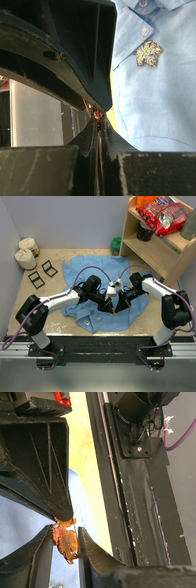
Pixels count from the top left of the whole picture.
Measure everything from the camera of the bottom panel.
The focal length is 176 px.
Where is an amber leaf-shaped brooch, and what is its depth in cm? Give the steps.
Position in the image: (65, 542)
Edges: (63, 521), (65, 559)
Size in pixels = sqrt((65 - 63)**2 + (559 - 521)**2) = 38 px
Physical size ~ 3.1 cm
Depth = focal length * physical size / size in pixels = 176 * 3.1 / 38 = 14.4 cm
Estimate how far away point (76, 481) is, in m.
0.293
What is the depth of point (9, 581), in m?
0.047
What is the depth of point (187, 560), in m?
0.315
